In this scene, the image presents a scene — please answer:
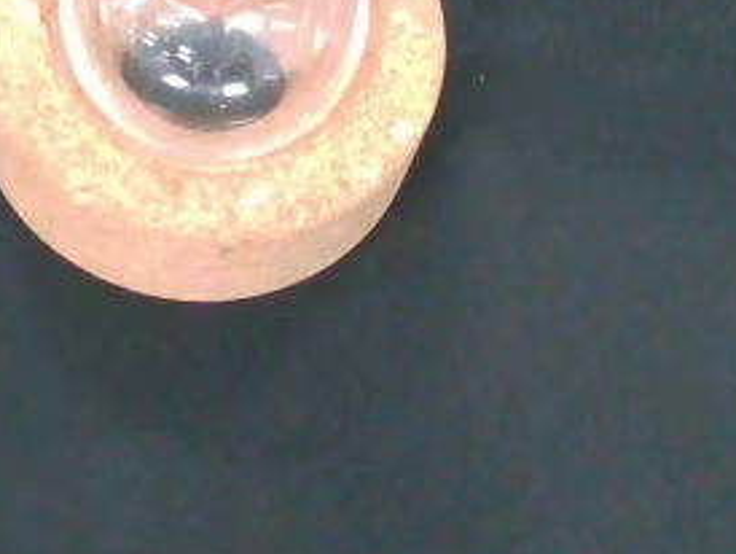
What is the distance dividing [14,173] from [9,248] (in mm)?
18

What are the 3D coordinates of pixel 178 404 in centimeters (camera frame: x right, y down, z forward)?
(-3.2, 2.1, 27.5)

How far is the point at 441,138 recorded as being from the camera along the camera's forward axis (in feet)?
0.990

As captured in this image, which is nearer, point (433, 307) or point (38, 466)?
point (38, 466)

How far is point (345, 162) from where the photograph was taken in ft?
0.866

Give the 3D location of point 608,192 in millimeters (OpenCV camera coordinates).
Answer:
(45, -16, 304)

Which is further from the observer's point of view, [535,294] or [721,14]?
[721,14]

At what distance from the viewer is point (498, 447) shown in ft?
0.926

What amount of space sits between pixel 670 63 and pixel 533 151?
35 millimetres

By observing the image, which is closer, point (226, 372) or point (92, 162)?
point (92, 162)

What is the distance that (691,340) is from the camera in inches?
11.64

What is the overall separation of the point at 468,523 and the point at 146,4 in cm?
10.1

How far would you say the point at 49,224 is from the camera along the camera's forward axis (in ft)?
0.886

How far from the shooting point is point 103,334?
0.910 ft

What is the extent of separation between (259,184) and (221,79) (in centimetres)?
1.8

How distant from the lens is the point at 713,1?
32.3 cm

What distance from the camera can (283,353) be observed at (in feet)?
0.924
